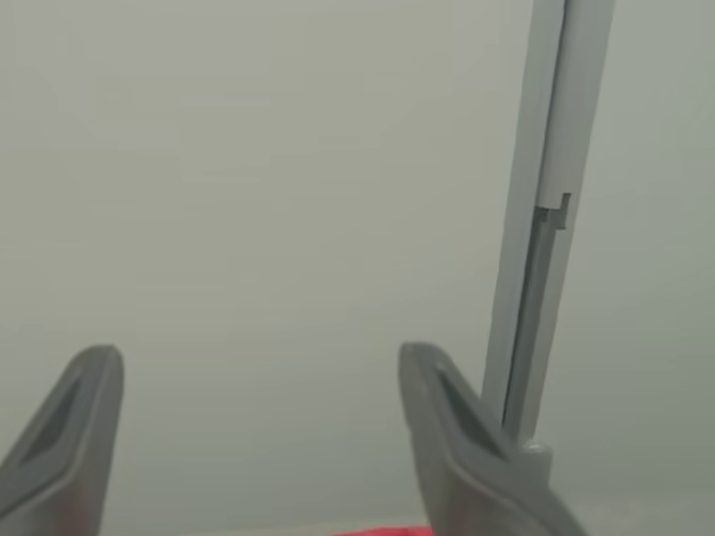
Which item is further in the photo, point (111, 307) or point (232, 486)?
point (232, 486)

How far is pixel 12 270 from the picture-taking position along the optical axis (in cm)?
52.8

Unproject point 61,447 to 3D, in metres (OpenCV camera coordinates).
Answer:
(-0.035, 0.021, 0.077)

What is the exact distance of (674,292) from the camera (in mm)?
733

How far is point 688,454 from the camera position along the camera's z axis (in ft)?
2.645

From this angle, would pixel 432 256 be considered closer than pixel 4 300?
No

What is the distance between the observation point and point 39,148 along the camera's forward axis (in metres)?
0.510

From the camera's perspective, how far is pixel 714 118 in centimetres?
68.4

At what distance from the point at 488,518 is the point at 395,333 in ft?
1.885

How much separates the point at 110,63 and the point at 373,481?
1.486 feet

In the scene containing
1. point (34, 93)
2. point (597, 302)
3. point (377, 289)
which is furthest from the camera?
point (597, 302)

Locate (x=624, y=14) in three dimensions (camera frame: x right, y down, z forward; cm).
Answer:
(22.3, -21.3, 63.4)

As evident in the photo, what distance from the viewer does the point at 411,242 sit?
63.1cm

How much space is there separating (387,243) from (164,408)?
24.5cm

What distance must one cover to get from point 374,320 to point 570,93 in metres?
0.261

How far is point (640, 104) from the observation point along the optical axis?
26.06 inches

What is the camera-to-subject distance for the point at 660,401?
2.535ft

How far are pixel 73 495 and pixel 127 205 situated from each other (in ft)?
1.634

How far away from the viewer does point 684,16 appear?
2.122 feet

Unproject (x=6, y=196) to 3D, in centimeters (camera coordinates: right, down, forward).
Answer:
(-26.8, -5.5, 51.2)

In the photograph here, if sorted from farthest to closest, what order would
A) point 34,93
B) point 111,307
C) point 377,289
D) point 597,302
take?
point 597,302, point 377,289, point 111,307, point 34,93

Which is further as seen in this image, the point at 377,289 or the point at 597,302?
the point at 597,302

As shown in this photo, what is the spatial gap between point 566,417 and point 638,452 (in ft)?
0.349
